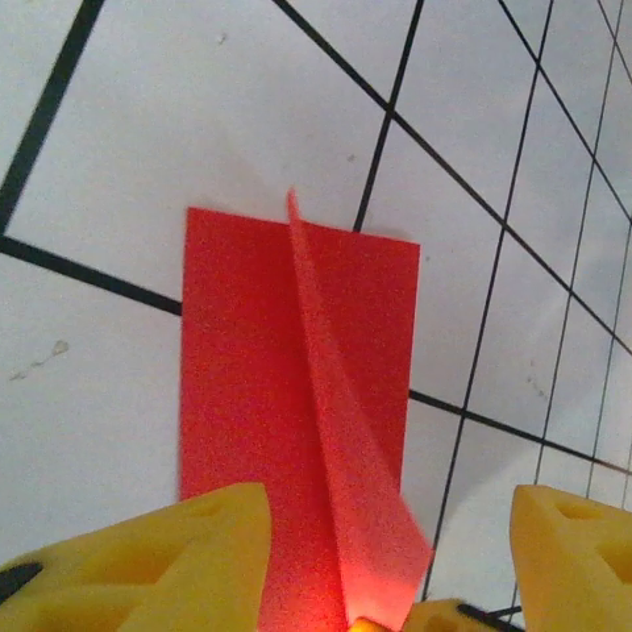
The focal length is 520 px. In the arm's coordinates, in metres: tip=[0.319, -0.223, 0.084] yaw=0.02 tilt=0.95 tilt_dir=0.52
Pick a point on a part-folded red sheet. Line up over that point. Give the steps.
Part-folded red sheet: at (299, 308)
Spot straight below the gripper: (173, 434)
Error right in the picture: about 0.044 m
Error up in the picture: about 0.033 m
Picture right, in the arm's axes = (cos(yaw), sin(yaw)) = (cos(0.02), sin(0.02)) = (1.000, 0.020)
Picture up, in the arm's axes = (-sin(yaw), cos(yaw)) = (-0.020, 1.000)
Move = error right * picture right + error up * picture up = 0.044 * (1.000, 0.020) + 0.033 * (-0.020, 1.000) = (0.043, 0.034) m
Target = tip + move = (0.319, -0.223) + (0.043, 0.034) = (0.362, -0.189) m
Distance to move = sqrt(0.043^2 + 0.034^2) = 0.055 m
Lined up to begin with (within 0.02 m)? 0.055 >= 0.02, so no
